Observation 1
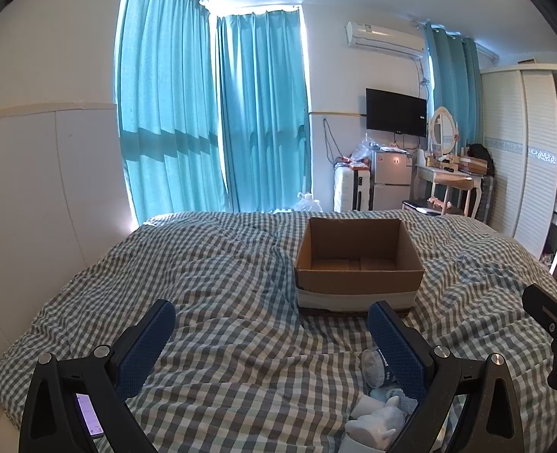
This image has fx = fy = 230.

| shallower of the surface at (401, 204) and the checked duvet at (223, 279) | The checked duvet at (223, 279). |
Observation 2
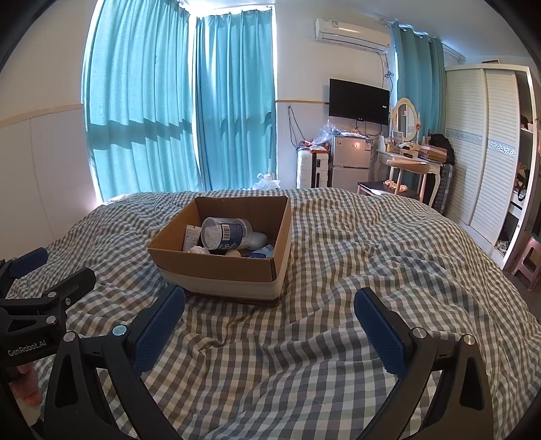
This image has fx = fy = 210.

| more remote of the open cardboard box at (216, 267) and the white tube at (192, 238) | The white tube. |
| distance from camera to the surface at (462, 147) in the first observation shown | 200.8 cm. |
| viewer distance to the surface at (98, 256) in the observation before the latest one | 63.0 cm. |
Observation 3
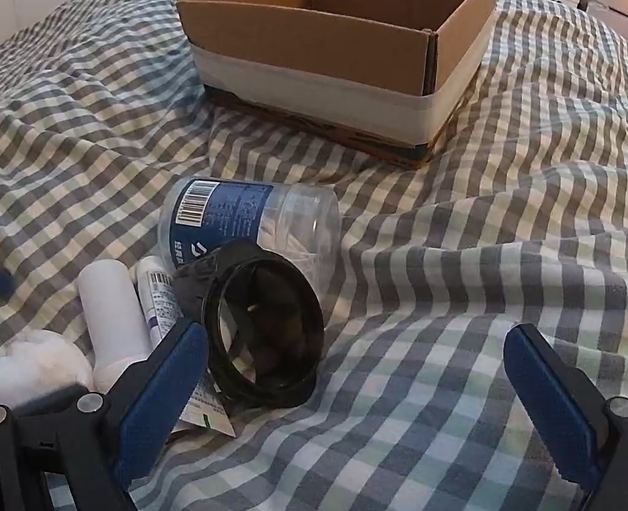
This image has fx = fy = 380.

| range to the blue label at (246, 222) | 18.0 cm. |
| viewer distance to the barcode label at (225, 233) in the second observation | 36.9 cm. |
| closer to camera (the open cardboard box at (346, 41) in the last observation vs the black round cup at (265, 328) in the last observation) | The black round cup. |
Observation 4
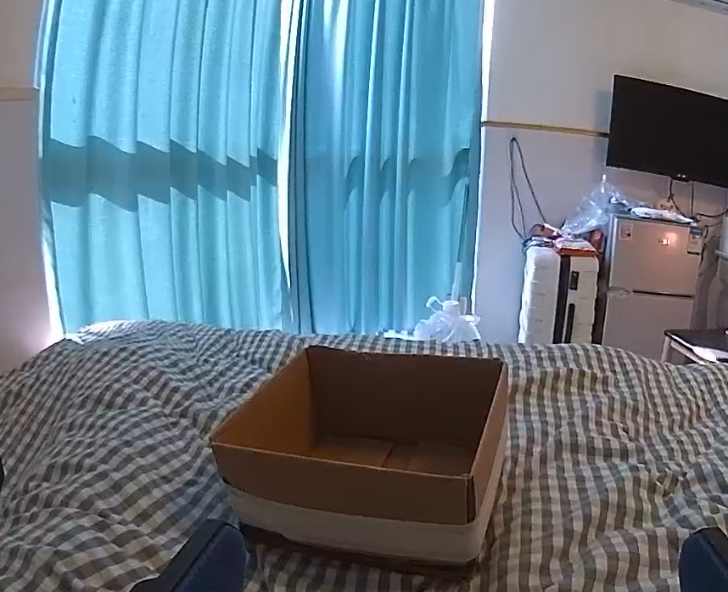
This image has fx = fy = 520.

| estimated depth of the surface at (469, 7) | 222.2 cm. |
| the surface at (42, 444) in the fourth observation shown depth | 53.6 cm. |
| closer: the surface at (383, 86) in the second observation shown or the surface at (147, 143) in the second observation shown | The surface at (147, 143) in the second observation shown. |
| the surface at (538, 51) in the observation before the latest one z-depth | 34.5 cm. |
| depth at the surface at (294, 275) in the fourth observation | 259.0 cm. |
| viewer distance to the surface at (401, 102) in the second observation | 173.1 cm. |
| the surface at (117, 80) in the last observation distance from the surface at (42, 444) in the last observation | 106.3 cm. |
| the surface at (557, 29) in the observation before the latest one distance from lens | 37.4 cm. |
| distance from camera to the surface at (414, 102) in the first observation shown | 192.1 cm. |
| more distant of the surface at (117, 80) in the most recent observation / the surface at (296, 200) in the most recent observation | The surface at (296, 200) in the most recent observation. |
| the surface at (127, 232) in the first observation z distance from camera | 81.6 cm. |
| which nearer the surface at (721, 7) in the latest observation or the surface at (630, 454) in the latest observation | The surface at (630, 454) in the latest observation. |
